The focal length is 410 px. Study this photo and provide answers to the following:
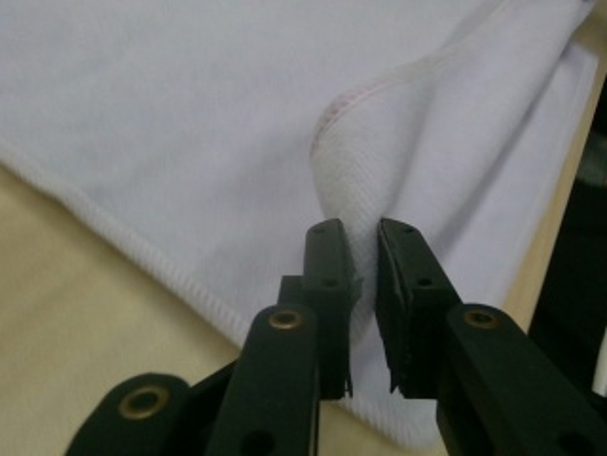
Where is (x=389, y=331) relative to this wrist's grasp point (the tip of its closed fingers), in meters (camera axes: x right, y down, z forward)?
(0.004, 0.015, -0.026)

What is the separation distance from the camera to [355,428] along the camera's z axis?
13.9 cm

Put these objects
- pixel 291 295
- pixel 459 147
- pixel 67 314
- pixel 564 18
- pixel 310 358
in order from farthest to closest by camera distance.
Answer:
pixel 564 18 > pixel 459 147 > pixel 67 314 > pixel 291 295 > pixel 310 358

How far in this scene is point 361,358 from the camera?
141 millimetres

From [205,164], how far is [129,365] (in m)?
0.091

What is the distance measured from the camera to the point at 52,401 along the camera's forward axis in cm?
12.3

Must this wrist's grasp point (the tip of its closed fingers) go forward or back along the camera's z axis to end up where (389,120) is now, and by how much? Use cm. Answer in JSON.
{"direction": "forward", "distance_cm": 4.5}

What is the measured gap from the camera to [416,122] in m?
0.172

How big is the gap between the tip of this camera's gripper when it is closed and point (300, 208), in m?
0.077

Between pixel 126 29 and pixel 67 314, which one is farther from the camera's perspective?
pixel 126 29

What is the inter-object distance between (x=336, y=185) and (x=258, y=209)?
0.188ft

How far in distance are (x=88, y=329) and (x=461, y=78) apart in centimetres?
19.7

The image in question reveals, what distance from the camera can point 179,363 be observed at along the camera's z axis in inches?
5.37

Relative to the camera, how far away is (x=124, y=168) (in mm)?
176

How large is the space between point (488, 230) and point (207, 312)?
5.64 inches

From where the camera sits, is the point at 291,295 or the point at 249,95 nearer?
the point at 291,295

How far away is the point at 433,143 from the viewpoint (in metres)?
0.180

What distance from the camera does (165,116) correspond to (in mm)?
197

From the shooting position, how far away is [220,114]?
20.6cm

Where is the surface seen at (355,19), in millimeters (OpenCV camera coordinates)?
(36, -144, 283)

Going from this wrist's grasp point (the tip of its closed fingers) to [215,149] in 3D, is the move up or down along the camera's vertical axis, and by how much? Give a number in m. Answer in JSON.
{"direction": "up", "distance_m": 0.044}

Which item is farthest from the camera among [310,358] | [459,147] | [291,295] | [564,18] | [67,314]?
[564,18]

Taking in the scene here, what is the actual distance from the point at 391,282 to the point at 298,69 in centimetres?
18.5

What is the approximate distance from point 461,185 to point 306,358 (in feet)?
0.460

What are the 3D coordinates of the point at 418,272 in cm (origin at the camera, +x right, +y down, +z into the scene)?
(2.3, 0.9, 8.3)

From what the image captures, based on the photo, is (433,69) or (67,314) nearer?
(67,314)

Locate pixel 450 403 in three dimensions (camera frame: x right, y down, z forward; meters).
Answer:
(0.025, 0.030, 0.068)
